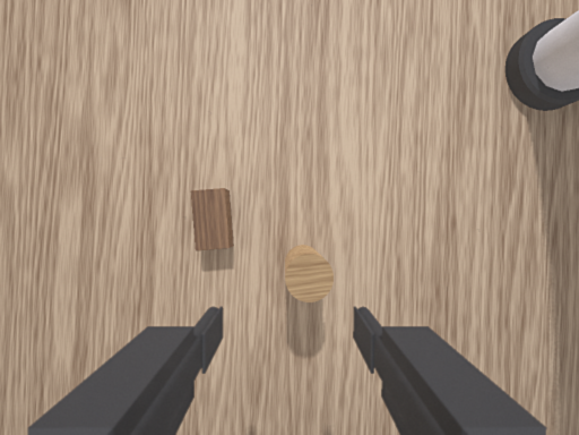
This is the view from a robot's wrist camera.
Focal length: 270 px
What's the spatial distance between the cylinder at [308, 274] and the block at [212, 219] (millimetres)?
112mm

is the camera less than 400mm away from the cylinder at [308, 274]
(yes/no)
Yes

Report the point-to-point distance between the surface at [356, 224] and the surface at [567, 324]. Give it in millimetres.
255mm

